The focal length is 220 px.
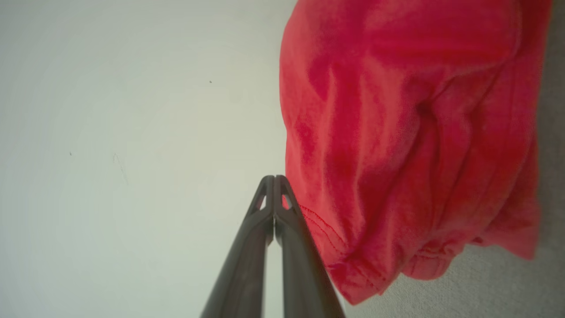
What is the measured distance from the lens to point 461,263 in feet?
0.616
